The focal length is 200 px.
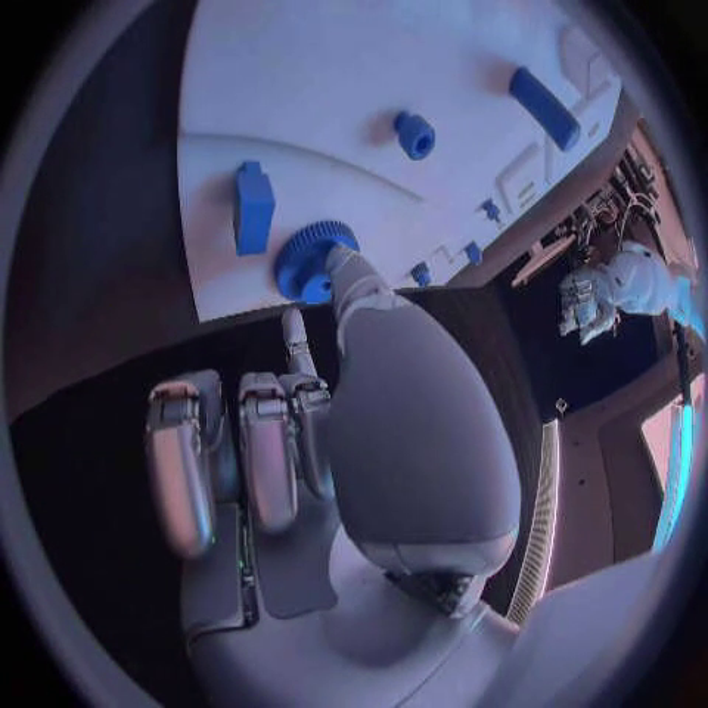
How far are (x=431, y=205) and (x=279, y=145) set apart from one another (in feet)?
0.409

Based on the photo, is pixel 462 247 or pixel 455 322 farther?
pixel 455 322

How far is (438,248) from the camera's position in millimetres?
210

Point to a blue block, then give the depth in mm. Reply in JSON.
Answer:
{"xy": [254, 208], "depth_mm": 57}

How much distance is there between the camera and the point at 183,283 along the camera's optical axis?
94mm

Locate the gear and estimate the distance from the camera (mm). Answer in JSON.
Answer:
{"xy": [306, 258], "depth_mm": 115}

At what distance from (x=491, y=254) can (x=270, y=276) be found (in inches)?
16.94

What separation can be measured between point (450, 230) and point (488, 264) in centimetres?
32.1

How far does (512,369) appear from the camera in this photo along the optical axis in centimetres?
145.1

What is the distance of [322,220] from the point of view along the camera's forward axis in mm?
109

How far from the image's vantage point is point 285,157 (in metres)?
0.066

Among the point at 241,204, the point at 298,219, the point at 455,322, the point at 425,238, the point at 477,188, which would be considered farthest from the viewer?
the point at 455,322

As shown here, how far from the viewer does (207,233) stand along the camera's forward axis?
7.6 cm

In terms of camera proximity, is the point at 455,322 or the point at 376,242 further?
the point at 455,322

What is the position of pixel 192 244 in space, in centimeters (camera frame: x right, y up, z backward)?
(-7.9, 4.4, -7.5)

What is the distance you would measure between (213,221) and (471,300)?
5.661ft

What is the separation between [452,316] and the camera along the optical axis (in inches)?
44.85

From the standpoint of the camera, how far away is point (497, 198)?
15.3cm

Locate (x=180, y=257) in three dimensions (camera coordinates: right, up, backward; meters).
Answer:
(-0.092, 0.042, -0.080)
